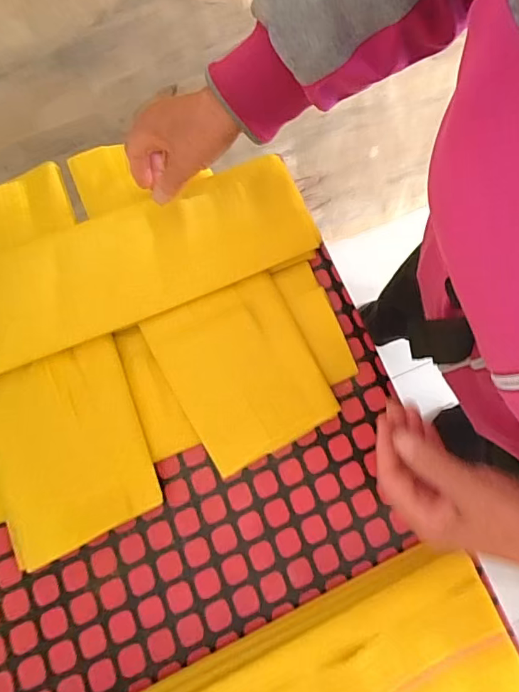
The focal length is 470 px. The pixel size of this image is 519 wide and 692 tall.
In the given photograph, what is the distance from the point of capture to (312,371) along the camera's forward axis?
44.8 centimetres

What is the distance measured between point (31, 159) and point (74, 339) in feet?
1.288

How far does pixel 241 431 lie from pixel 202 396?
0.152ft

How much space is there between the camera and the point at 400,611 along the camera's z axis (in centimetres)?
37.9

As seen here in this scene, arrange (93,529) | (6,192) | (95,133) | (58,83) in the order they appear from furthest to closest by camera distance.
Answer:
(95,133) → (58,83) → (6,192) → (93,529)

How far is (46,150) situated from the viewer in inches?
27.30

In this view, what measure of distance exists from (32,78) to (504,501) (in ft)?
2.229

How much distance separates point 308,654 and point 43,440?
0.284 meters

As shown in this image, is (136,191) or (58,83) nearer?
(136,191)

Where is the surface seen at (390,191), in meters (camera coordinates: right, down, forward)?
(0.335, -0.398, 1.124)

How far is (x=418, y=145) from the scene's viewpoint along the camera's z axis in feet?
3.218

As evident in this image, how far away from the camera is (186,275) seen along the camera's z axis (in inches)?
18.08

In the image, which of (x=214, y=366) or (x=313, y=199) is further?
(x=313, y=199)

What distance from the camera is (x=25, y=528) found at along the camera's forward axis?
456 millimetres

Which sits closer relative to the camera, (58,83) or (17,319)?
(17,319)

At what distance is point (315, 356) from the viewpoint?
1.487ft

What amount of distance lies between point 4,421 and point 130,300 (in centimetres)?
15.4

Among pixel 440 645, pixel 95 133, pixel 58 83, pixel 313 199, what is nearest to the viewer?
pixel 440 645

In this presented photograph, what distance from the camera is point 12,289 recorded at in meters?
0.478

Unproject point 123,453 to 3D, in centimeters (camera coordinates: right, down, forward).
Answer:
(-11.6, 9.1, 45.9)

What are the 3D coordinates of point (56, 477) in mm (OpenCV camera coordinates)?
(-171, 109, 458)

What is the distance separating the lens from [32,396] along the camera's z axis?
47.0 cm

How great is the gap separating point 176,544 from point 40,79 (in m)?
0.565
